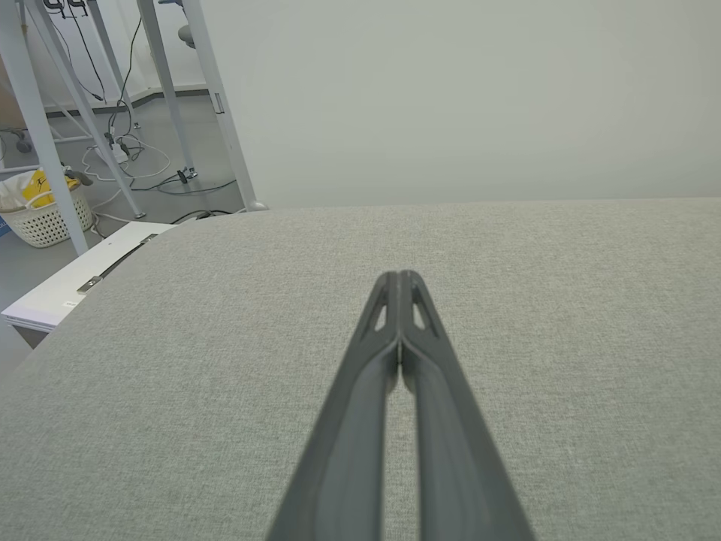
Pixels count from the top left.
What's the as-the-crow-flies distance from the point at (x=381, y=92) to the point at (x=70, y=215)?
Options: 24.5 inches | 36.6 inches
36.6 inches

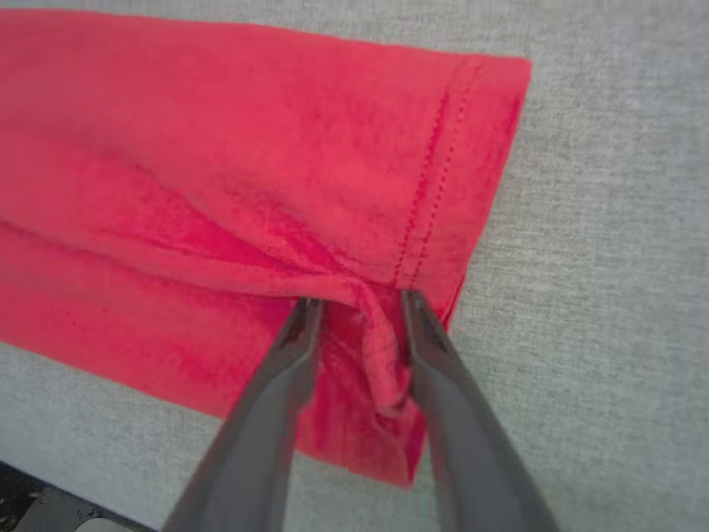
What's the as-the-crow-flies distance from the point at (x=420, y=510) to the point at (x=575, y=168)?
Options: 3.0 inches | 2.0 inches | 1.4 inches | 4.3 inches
4.3 inches

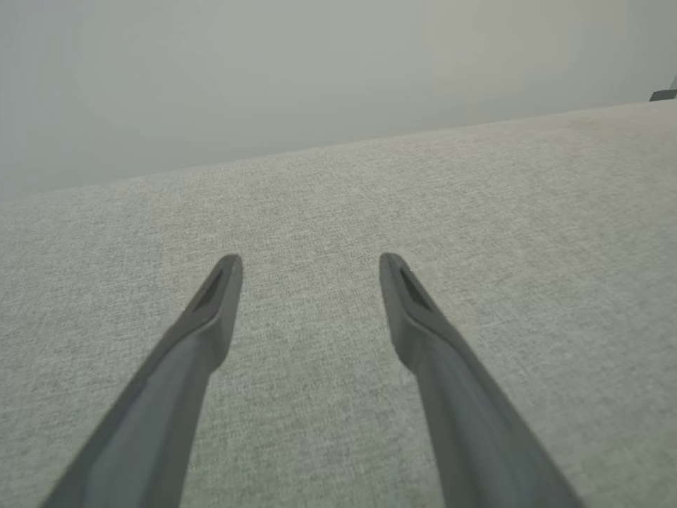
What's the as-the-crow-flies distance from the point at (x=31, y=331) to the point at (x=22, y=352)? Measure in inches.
0.4 inches.

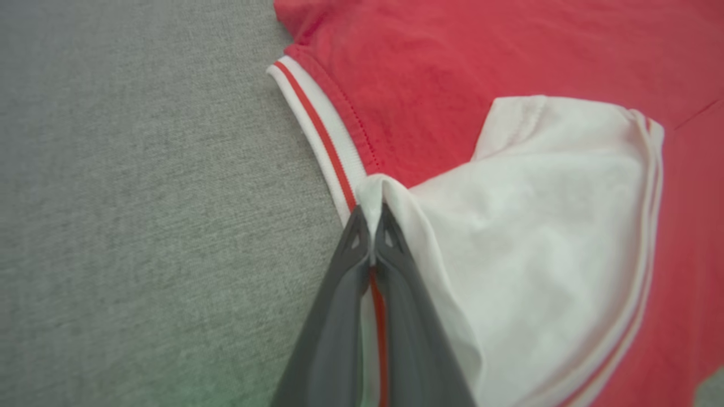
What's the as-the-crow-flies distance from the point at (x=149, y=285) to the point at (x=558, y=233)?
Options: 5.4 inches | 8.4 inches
5.4 inches

